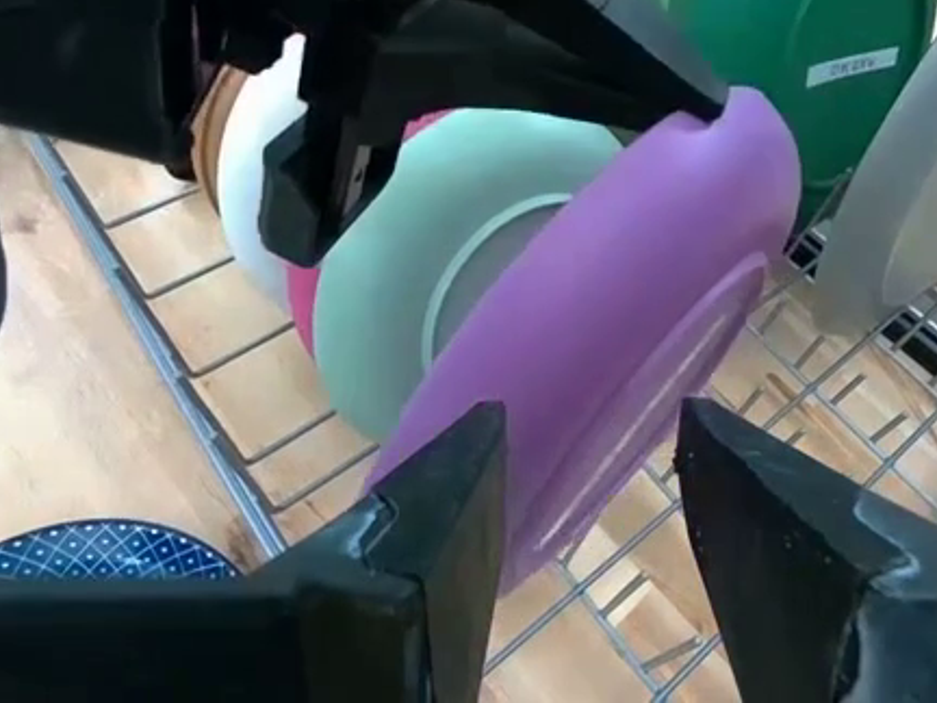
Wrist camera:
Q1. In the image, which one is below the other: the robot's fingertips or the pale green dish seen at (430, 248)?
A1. In the image, the robot's fingertips are below the pale green dish seen at (430, 248).

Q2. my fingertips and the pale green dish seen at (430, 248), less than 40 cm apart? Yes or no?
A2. yes

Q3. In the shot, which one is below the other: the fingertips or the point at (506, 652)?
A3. The point at (506, 652) appears below the fingertips in the shot.

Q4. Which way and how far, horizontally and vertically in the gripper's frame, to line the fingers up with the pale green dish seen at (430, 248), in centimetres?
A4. It's 5.6 cm left and 2.4 cm down.

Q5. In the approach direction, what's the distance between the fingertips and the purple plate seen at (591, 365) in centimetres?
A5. Estimated 2.6 cm.

